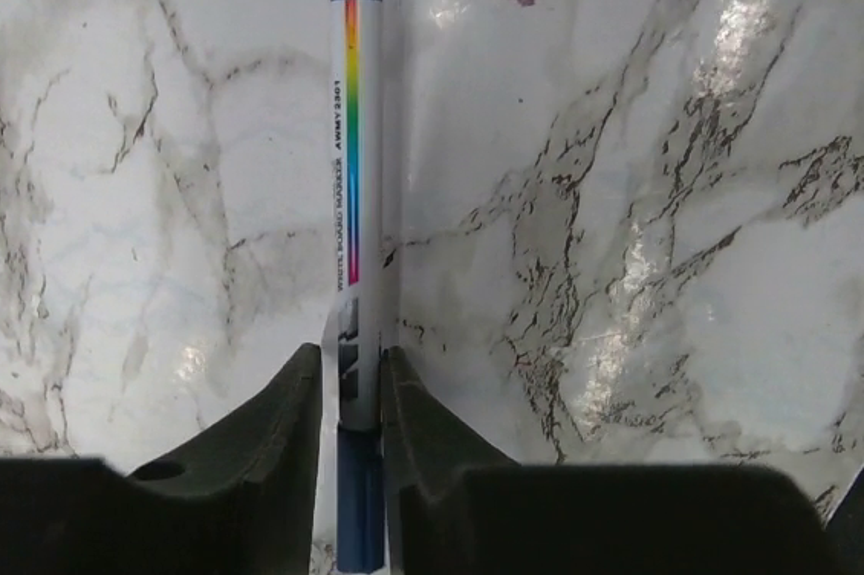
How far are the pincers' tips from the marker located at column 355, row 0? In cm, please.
8.2
